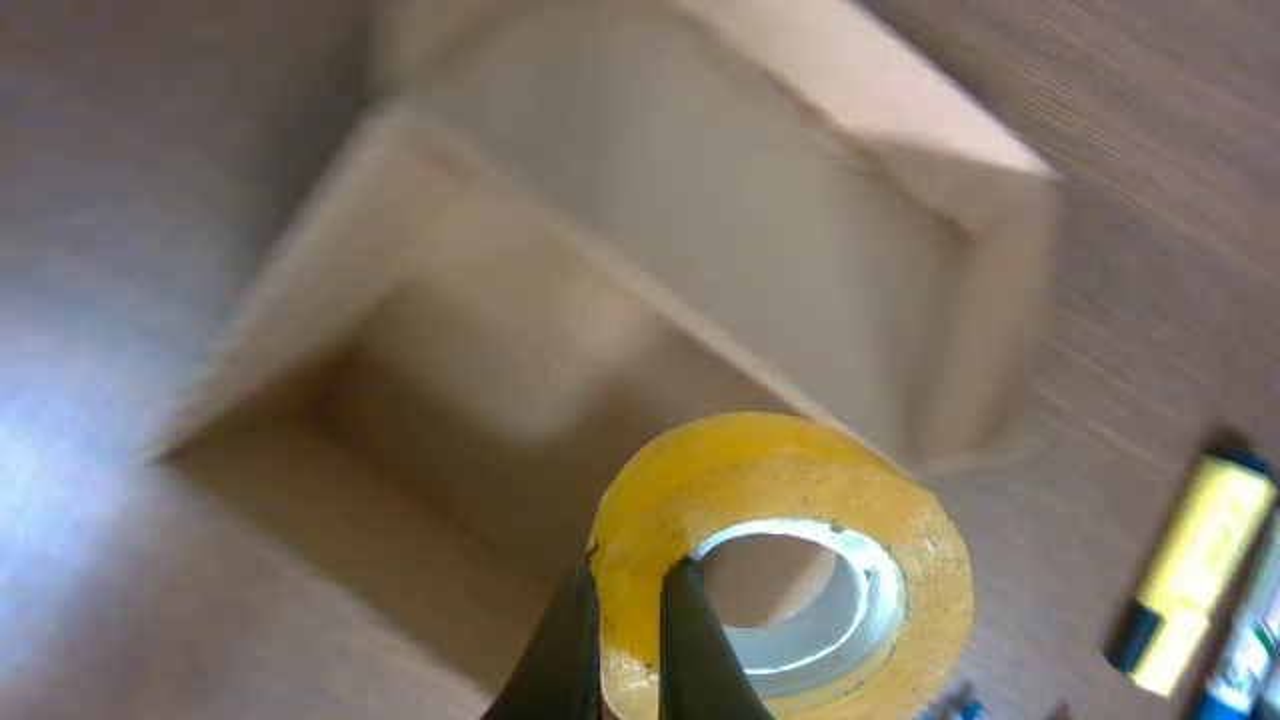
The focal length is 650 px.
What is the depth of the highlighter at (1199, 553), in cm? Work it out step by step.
Real span: about 12.1 cm
Edges: (1136, 682), (1251, 451)
Apparent span = sqrt((1251 - 1136)^2 + (682 - 451)^2) = 258 px
Depth = focal length * real span / apparent span = 650 * 12.1 / 258 = 30.5 cm
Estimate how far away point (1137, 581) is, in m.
0.308
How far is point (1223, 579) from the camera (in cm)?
29.5
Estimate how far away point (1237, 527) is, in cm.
29.1
